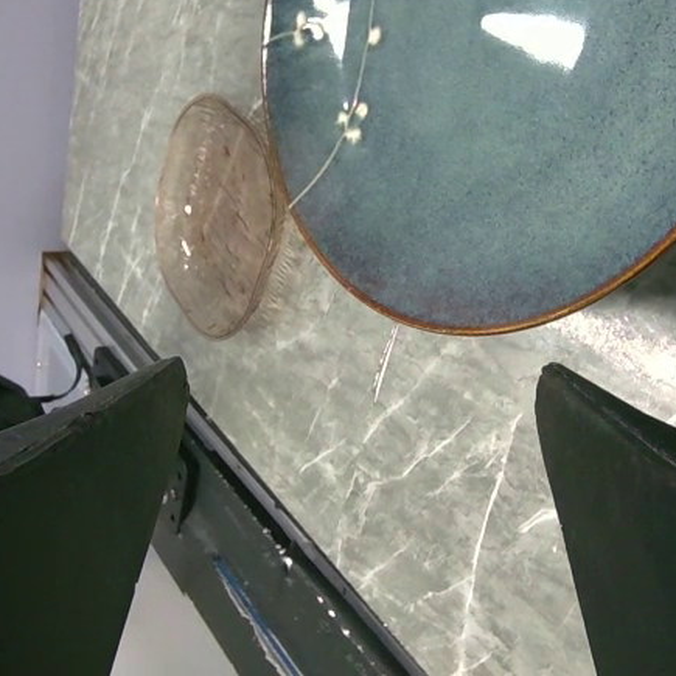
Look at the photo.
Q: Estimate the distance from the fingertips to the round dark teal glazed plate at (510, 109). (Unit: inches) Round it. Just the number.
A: 4
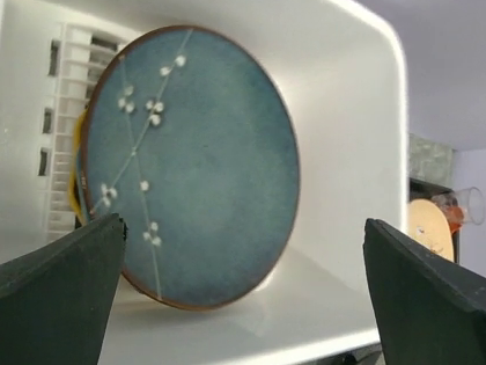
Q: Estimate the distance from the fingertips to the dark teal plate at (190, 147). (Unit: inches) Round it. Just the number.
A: 9
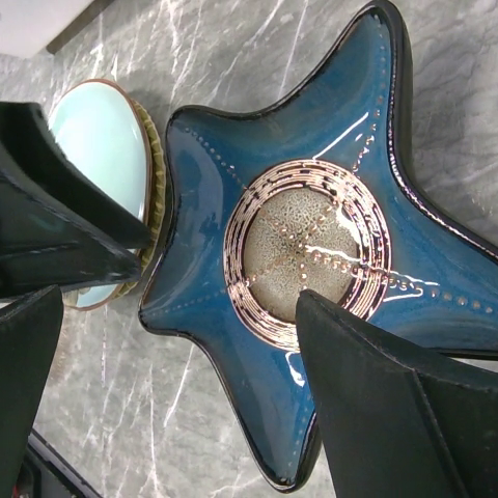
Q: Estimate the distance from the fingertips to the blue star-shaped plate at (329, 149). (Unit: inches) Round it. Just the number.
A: 5
